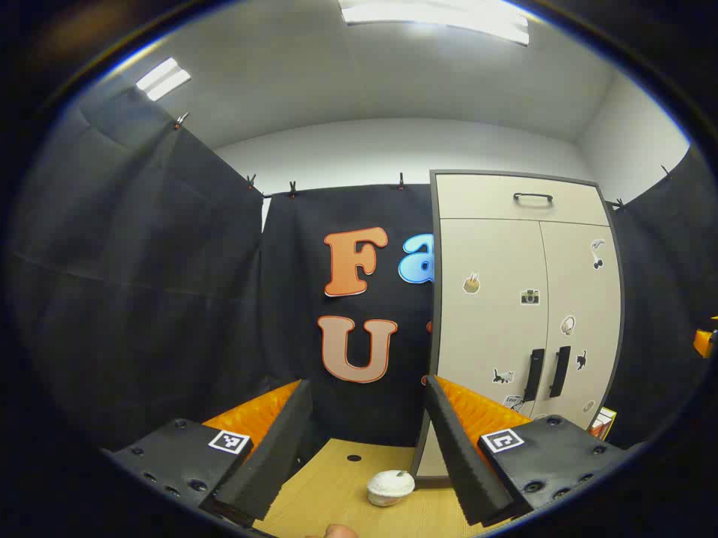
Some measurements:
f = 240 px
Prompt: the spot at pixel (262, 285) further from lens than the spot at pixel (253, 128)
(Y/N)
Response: N

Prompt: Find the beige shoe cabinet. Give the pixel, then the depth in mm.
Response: (523, 313), 415 millimeters

